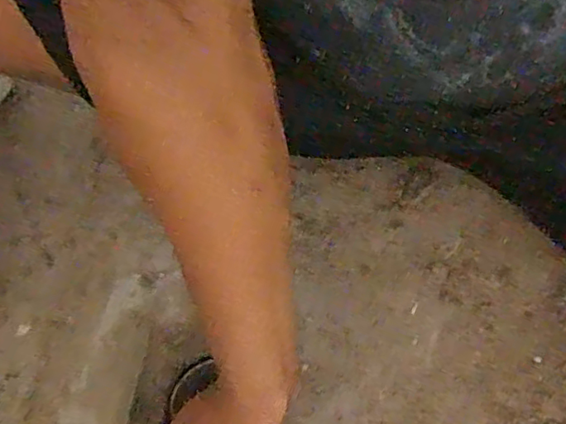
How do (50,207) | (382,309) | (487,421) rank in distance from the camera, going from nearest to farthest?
(487,421)
(382,309)
(50,207)

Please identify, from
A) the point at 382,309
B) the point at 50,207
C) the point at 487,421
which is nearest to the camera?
the point at 487,421

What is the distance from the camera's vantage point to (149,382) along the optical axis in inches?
18.72

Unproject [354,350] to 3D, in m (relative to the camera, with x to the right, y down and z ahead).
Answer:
(0.061, 0.117, 0.468)

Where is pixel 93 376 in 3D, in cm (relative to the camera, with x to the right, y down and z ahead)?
(-15.6, 13.8, 47.4)

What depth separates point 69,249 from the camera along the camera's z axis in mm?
529

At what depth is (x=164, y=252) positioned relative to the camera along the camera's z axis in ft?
1.696

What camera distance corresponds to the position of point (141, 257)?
515 millimetres

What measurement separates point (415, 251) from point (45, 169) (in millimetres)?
361

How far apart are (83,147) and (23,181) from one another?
2.53 inches

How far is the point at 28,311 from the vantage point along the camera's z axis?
50.8 centimetres

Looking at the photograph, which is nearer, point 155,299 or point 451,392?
point 451,392

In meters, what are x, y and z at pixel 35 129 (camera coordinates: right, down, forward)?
(-0.241, -0.078, 0.590)

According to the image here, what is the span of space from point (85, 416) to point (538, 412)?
36.6 centimetres

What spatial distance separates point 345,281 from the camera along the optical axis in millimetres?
495

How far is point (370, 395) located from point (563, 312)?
0.179m

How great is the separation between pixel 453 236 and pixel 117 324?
301 millimetres

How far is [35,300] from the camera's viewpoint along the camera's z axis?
1.680 feet

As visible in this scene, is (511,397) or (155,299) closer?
(511,397)

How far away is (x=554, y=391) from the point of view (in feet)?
1.427

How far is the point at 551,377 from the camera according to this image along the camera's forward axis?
17.30 inches

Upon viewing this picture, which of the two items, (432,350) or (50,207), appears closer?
(432,350)

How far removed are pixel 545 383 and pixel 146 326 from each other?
33.6 cm
